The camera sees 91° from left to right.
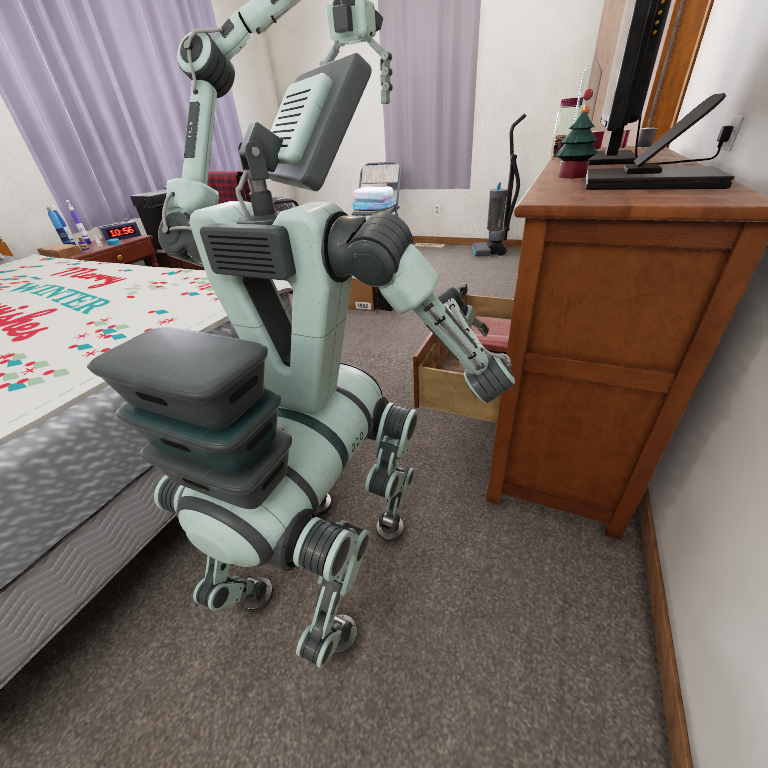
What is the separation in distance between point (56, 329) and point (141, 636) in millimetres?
949

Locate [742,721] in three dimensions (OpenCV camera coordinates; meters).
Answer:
(0.584, 0.550, 0.613)

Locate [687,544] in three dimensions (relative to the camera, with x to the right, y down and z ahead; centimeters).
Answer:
(73.3, 38.8, 90.9)

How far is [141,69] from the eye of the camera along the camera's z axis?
266.0cm

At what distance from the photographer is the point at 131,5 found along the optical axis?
2.537m

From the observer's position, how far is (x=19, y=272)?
1770 mm

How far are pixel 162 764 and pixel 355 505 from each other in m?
0.763

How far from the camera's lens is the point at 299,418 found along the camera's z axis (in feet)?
2.736

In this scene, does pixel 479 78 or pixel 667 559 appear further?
pixel 479 78

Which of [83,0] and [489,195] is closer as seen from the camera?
[83,0]

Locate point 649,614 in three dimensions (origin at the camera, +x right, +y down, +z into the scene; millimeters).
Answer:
(707, 614, 1002)

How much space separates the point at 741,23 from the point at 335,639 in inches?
86.59

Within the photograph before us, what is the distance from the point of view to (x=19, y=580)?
0.788m

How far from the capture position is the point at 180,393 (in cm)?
47.5

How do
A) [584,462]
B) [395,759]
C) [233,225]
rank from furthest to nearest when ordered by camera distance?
[584,462] > [395,759] > [233,225]

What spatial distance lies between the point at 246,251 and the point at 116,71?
123.35 inches

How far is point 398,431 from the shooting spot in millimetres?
955

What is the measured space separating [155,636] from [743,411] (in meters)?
1.538

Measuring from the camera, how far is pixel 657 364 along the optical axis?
86.6 centimetres

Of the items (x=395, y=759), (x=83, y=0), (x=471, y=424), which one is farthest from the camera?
(x=83, y=0)

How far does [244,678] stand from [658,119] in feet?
11.669

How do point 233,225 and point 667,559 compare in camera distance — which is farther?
point 667,559

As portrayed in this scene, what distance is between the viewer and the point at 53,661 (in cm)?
100.1
